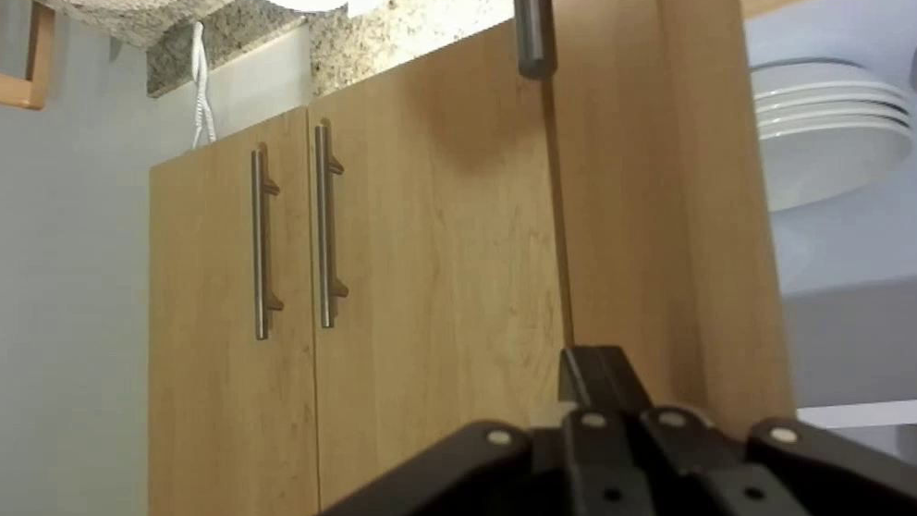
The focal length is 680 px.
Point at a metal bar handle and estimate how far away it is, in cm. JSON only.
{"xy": [329, 167], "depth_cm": 69.2}
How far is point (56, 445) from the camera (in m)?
1.561
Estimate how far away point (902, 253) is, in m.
0.670
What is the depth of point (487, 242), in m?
0.591
